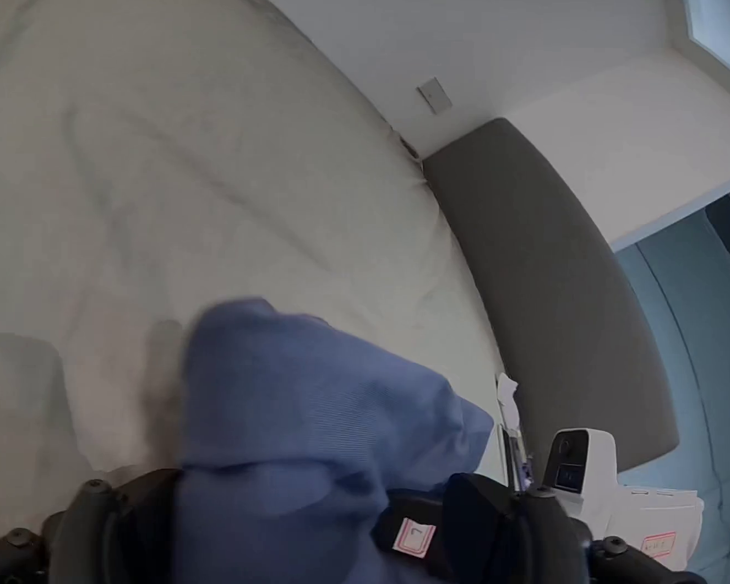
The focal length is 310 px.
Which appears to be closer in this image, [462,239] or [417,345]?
[417,345]

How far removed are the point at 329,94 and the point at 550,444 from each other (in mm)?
1058

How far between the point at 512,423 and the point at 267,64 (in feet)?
2.77

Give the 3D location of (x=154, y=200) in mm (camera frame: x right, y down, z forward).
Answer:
(-96, -47, 122)

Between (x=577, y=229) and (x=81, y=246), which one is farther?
(x=577, y=229)

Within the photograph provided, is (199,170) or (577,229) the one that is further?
(577,229)

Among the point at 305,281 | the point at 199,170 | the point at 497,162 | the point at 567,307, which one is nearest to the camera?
the point at 199,170

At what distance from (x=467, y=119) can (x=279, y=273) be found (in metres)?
1.53

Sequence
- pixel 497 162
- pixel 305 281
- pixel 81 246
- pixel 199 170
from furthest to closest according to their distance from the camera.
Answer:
pixel 497 162
pixel 305 281
pixel 199 170
pixel 81 246

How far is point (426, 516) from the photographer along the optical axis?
126mm

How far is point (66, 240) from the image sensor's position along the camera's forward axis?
0.256ft

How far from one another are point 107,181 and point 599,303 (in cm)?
109.9

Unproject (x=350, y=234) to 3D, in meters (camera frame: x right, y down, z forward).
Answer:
(-0.013, -0.056, 0.301)

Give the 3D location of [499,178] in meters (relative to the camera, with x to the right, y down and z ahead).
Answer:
(0.557, -0.474, 1.187)

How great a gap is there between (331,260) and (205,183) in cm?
11.2

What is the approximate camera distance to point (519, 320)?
94.9 cm

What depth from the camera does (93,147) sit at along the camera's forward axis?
99 millimetres

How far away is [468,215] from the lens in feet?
3.98

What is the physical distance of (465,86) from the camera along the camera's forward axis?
3.939 feet

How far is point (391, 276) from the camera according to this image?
1.136 feet

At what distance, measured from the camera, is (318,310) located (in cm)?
19.7

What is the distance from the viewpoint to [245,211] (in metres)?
0.18

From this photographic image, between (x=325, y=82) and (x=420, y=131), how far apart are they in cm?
86.6
